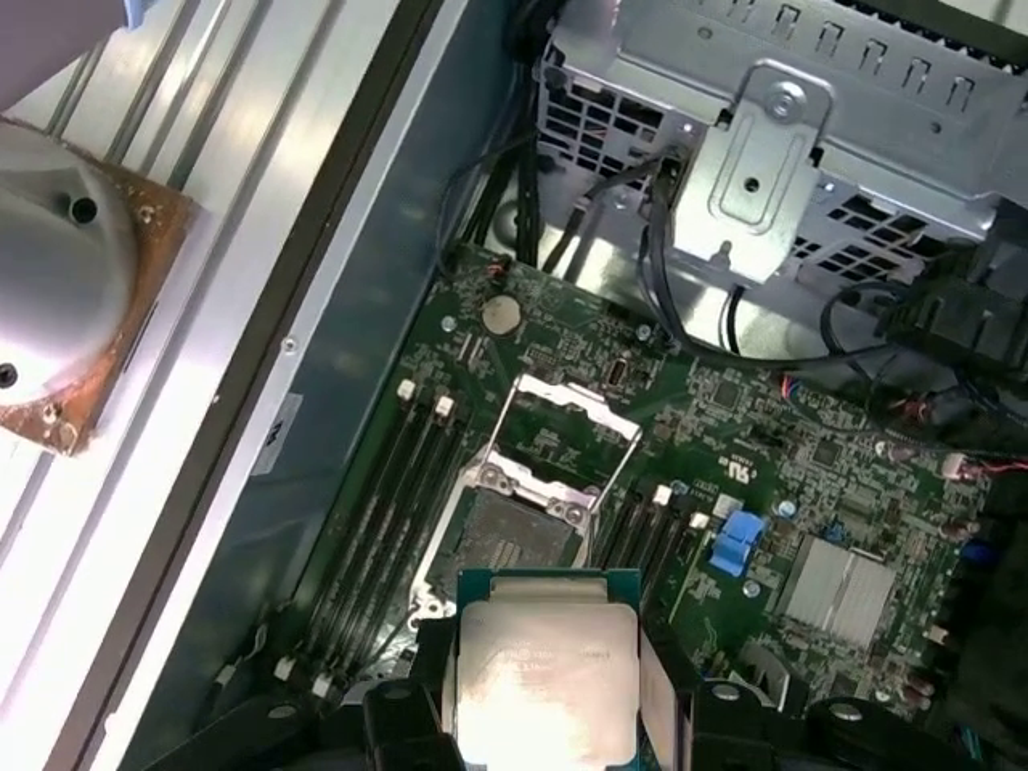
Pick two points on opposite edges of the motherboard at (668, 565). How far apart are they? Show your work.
Real size ≈ 30.4 cm
Edges: (362, 441), (921, 668)
Apparent size = √((921 - 362)² + (668 - 441)²) = 603 px
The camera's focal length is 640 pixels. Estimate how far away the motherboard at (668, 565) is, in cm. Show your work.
Depth = focal length × real size / apparent size = 640 × 30.4 / 603 = 32.3 cm
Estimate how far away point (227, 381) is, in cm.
17.9
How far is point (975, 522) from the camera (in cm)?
31.3
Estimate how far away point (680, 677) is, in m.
0.119
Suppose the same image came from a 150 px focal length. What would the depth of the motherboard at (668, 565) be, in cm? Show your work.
Depth = focal length × real size / apparent size = 150 × 30.4 / 603 = 7.6 cm
